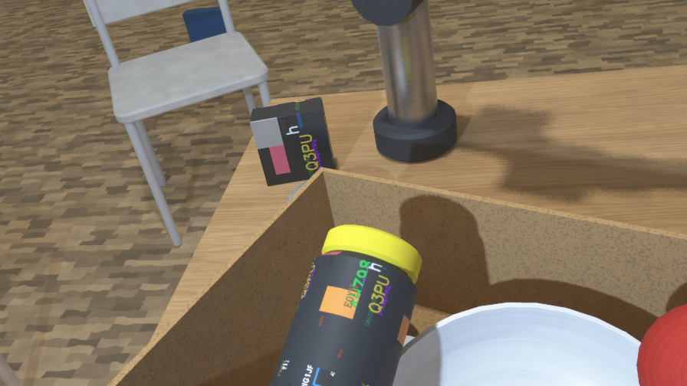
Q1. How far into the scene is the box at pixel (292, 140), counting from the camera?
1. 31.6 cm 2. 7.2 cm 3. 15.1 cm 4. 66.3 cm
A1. 4

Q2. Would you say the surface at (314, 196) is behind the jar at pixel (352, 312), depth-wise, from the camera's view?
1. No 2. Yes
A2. 2

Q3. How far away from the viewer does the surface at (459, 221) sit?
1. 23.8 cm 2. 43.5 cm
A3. 2

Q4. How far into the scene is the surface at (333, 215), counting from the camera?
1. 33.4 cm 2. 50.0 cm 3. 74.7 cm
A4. 2

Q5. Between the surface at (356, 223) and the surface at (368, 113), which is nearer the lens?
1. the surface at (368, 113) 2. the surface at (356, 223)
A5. 2

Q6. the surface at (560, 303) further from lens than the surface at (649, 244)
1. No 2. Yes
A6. 2

